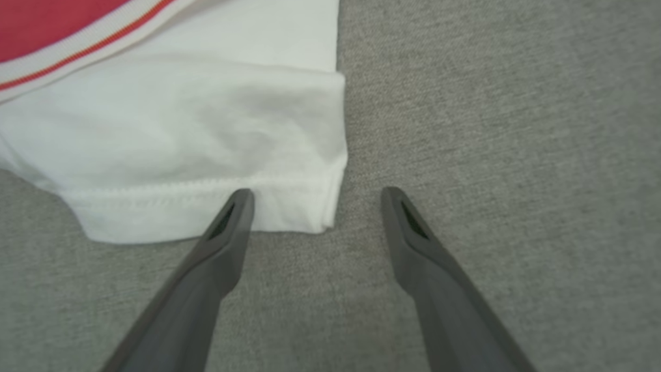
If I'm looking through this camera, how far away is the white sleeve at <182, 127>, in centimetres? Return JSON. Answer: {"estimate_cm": 9.4}
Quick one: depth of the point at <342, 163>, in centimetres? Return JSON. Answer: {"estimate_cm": 10.1}
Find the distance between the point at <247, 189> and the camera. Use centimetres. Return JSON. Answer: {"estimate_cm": 10.1}
